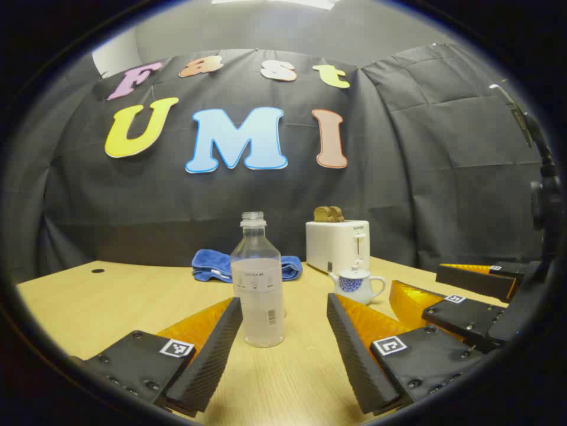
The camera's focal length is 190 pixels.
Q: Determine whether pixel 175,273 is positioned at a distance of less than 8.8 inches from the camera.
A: nope
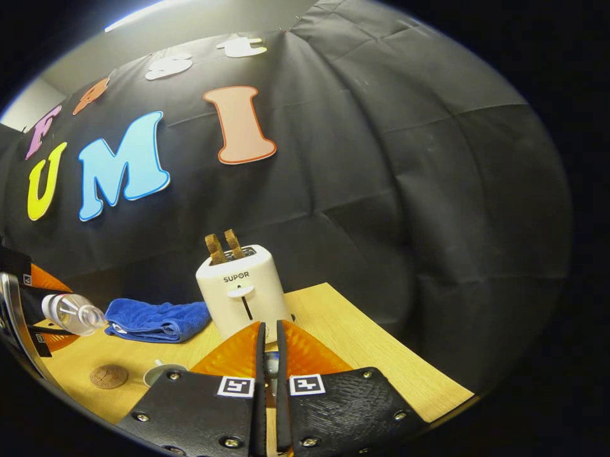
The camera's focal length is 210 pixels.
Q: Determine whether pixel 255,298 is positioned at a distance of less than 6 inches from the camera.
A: nope
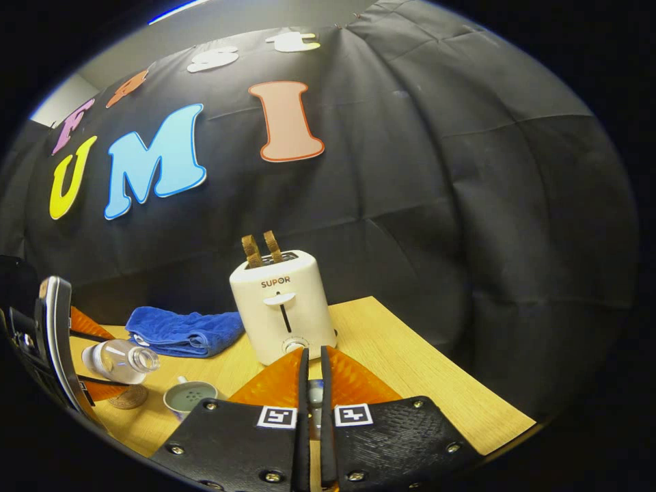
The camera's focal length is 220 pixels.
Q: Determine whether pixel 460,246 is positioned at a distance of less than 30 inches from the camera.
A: yep
